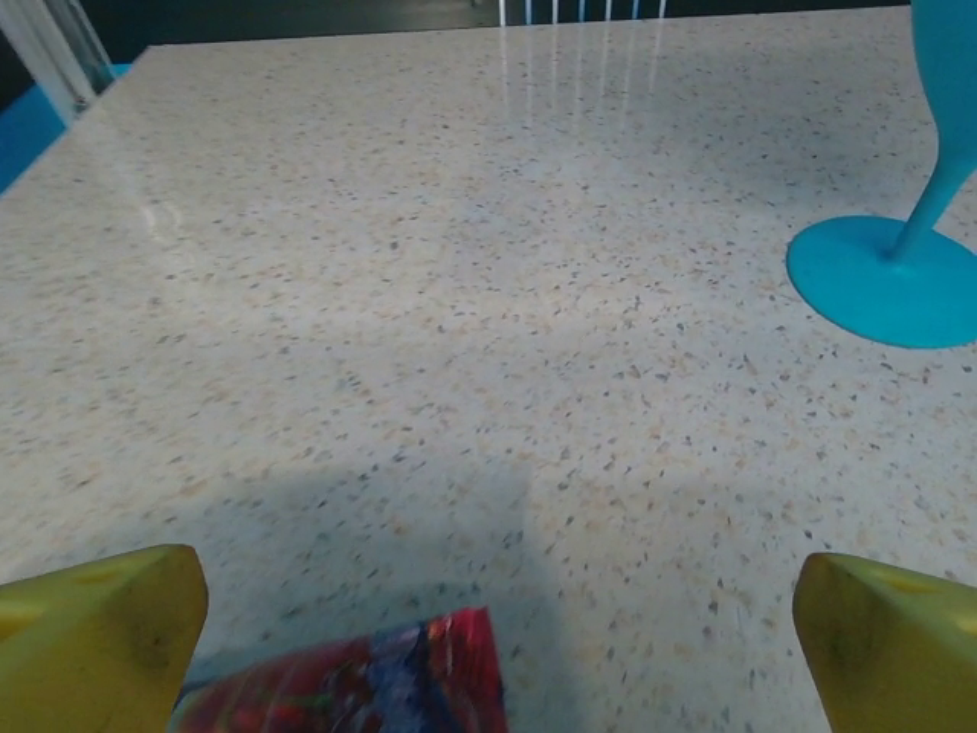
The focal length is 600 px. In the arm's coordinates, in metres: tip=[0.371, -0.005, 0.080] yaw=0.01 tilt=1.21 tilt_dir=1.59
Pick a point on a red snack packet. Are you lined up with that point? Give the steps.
Red snack packet: at (422, 678)
Where the gripper would land if lowered straight down: (507, 692)
Gap right in the picture ≈ -0.019 m
Gap up in the picture ≈ -0.001 m
Picture right, in the arm's axes = (cos(yaw), sin(yaw)) = (cos(0.01), sin(0.01)) = (1.000, 0.010)
Picture up, in the arm's axes = (-sin(yaw), cos(yaw)) = (-0.010, 1.000)
Move = gap right × picture right + gap up × picture up = -0.019 × (1.000, 0.010) + (-0.001) × (-0.010, 1.000) = (-0.019, -0.001) m
Target = tip + move = (0.371, -0.005) + (-0.019, -0.001) = (0.352, -0.006) m
Length of the move = √((-0.019)² + (-0.001)²) = 0.019 m
Lined up (within 0.02 m)? 0.019 < 0.02, so yes
